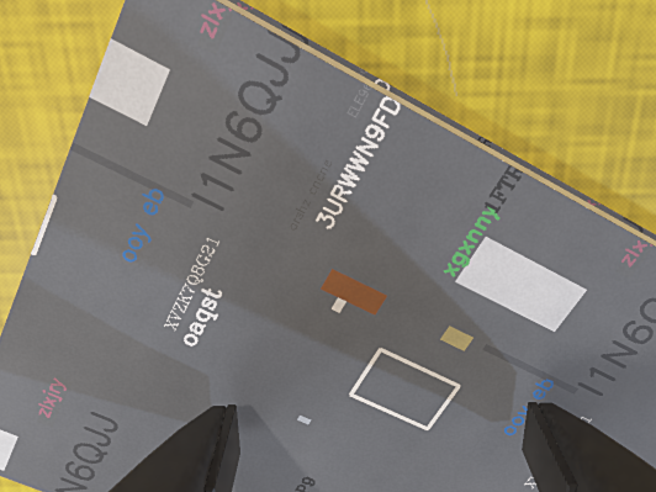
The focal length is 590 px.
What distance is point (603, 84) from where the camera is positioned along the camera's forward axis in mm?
157

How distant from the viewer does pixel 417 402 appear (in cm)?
15.9

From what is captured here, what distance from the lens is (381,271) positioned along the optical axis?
14.5 cm

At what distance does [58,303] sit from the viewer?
150mm

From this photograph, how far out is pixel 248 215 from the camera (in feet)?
0.459

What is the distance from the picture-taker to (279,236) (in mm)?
142

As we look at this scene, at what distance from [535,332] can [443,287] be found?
0.028 meters

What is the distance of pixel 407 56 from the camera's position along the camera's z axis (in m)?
0.156

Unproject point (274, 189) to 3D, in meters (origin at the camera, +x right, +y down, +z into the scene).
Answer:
(-0.012, -0.013, 0.137)

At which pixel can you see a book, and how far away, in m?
(338,299), 0.148 m

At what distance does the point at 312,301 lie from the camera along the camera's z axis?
5.83 inches

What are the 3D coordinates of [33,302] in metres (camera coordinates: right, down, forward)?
(-0.073, 0.014, 0.150)

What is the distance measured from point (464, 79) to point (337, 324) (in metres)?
0.073

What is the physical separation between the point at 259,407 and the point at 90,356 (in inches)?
1.80

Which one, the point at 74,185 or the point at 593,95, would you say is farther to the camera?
the point at 593,95

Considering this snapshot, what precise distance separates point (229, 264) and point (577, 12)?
10.9 cm
